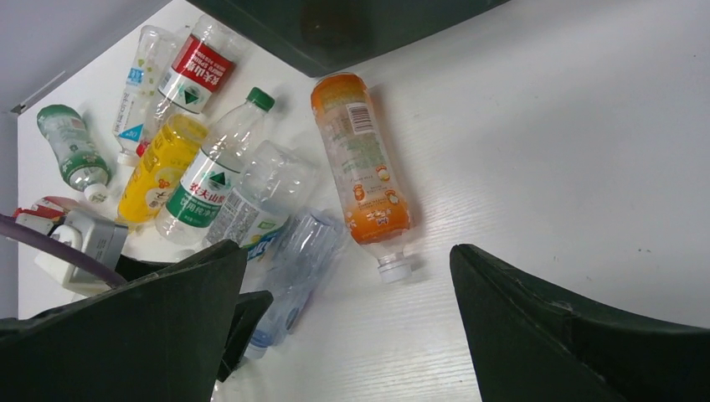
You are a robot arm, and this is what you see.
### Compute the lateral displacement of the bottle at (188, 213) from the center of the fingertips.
20.3 centimeters left.

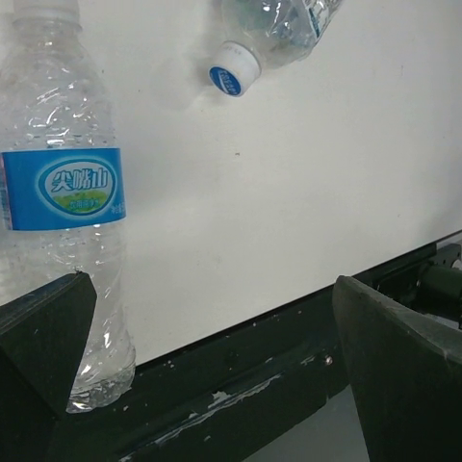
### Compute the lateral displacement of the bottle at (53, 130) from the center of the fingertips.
8.4 centimeters left.

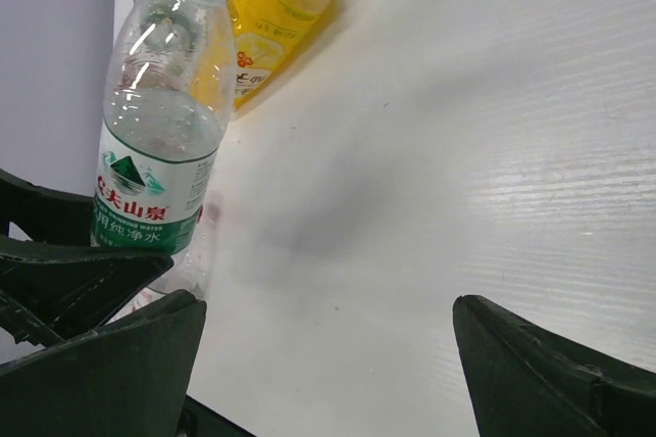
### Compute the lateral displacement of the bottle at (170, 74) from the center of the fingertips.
8.2 centimeters left.

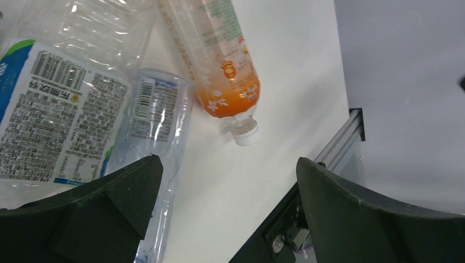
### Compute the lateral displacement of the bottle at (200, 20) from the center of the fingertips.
2.5 centimeters left.

